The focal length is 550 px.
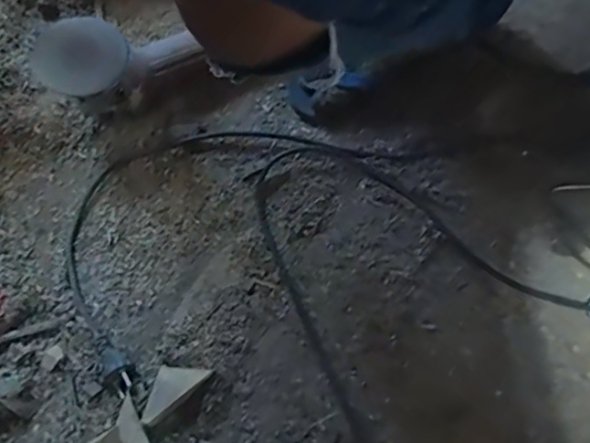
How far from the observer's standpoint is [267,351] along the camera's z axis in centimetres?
55.0

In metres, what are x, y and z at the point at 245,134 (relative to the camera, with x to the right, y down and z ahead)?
(-0.059, -0.102, 0.632)

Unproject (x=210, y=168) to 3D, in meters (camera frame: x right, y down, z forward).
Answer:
(-0.096, -0.061, 0.614)

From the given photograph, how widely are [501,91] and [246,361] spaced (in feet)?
1.364

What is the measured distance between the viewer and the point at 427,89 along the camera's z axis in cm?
64.5

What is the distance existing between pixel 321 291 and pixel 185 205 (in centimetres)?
17.4

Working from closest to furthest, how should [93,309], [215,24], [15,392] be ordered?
[215,24] < [15,392] < [93,309]

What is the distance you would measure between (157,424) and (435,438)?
0.255m

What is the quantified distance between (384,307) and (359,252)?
0.061 meters

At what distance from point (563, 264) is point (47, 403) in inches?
20.80

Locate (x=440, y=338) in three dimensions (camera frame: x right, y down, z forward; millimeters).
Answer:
(142, 113, 558)

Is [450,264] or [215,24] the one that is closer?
[215,24]

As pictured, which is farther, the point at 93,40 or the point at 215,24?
the point at 93,40

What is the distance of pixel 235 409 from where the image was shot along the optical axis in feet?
1.741

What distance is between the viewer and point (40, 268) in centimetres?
56.6

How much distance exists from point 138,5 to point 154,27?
50 mm

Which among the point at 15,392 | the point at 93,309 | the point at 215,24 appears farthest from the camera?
the point at 93,309

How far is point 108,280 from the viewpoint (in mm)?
570

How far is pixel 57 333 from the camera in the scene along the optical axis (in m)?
0.544

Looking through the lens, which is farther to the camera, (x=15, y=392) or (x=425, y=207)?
(x=425, y=207)

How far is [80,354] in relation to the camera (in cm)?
52.9

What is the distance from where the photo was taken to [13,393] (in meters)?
0.507

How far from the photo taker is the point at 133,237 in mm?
585
